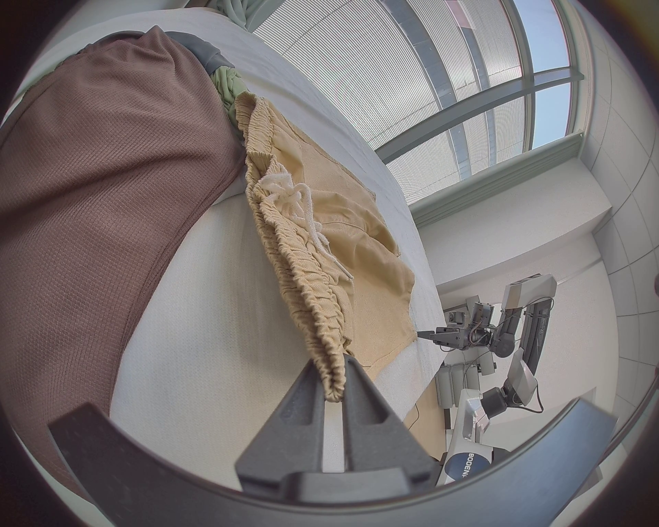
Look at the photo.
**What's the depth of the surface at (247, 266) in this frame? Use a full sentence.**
Measured from the camera, the surface at (247, 266) is 15.9 cm away.

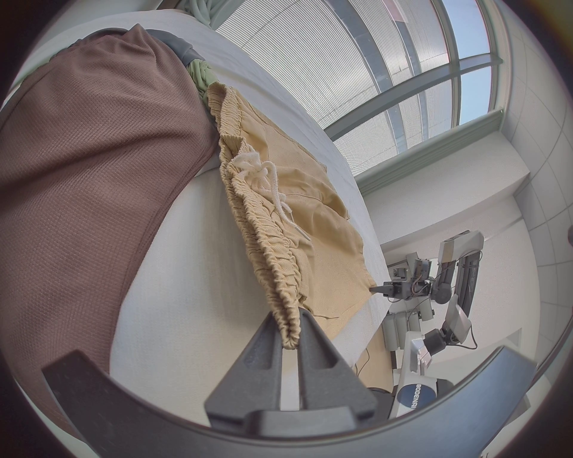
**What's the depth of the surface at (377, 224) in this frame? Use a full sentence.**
Measured from the camera, the surface at (377, 224) is 195.3 cm away.

